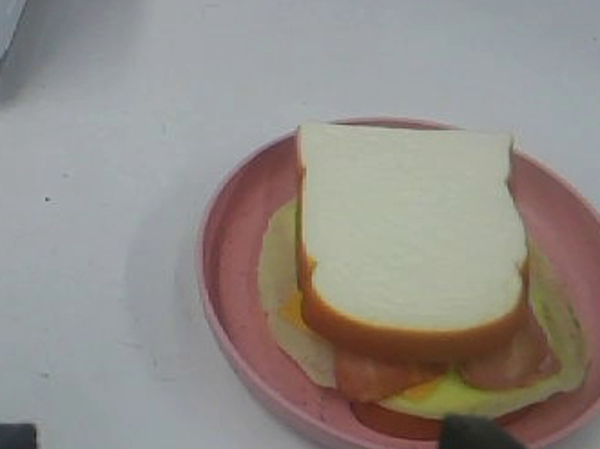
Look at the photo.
| the round pink plate at 238,238 z-depth | 45.0 cm |
| measured distance the round pink plate at 238,238 to the sandwich at 410,254 | 9.1 cm |
| the spot at 461,241 depth (from camera) | 41.2 cm |
| farther one between the spot at 310,372 and the spot at 383,28 | The spot at 383,28 |
| d(the spot at 383,28, the spot at 461,241) | 25.3 cm |
| the sandwich at 410,254 z-depth | 40.5 cm |
